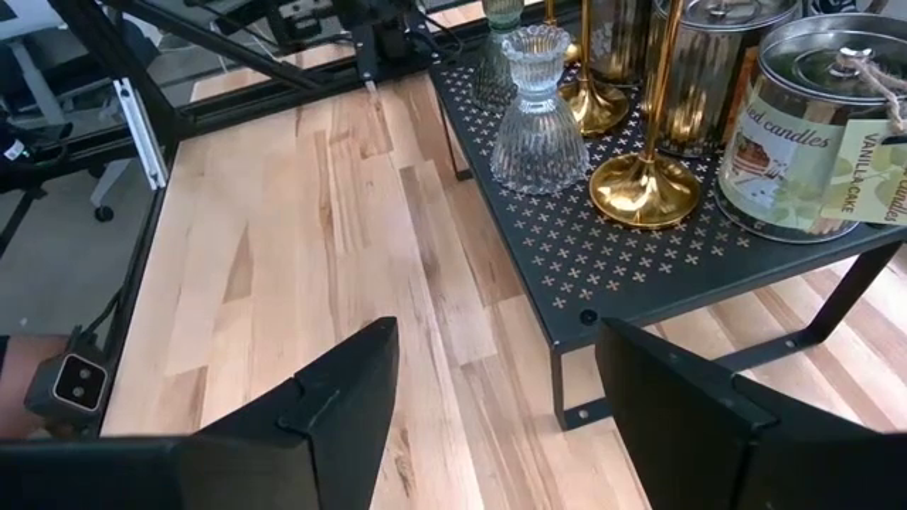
I'm aiming for the cream paper tag @ [865, 197]: left or right from here?
right

What's the depth of the cream paper tag @ [865, 197] in this frame?
about 8.1 inches

Seen from my wrist camera, is the cream paper tag @ [865, 197] above or below my line, and how far?
0.3 inches up

